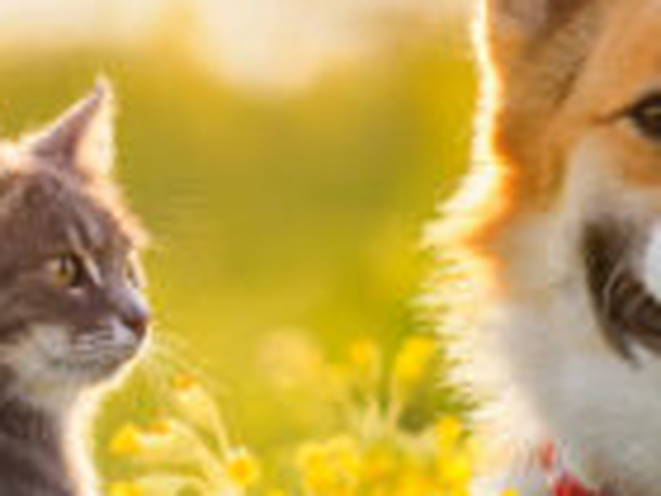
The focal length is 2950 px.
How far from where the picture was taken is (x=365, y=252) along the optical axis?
28.3 feet

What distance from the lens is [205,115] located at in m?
11.9

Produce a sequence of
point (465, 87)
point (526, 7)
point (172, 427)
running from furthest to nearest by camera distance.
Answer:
point (465, 87) → point (526, 7) → point (172, 427)

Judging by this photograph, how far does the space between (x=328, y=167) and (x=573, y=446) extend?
7.78m

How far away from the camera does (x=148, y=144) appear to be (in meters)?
11.4

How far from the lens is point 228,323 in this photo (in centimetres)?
780

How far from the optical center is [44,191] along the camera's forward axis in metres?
3.33

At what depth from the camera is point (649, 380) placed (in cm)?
359

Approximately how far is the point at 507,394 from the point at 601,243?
10.7 inches

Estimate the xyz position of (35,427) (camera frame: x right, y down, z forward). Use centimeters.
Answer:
(-34, 21, 355)

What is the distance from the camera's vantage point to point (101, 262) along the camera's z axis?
132 inches

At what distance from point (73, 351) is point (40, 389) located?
13cm

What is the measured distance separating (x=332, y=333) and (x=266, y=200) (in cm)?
320

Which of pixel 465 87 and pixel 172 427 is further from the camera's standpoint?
pixel 465 87

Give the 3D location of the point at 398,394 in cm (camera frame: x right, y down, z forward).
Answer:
(5, 11, 232)

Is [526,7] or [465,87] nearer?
[526,7]

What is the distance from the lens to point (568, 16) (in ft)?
12.7

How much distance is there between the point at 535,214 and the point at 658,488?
1.30 ft

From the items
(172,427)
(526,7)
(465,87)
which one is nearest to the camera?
(172,427)

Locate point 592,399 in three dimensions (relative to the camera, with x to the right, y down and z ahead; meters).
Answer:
(0.32, 0.19, 3.64)

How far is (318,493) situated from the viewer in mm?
2290

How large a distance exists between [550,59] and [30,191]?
82cm
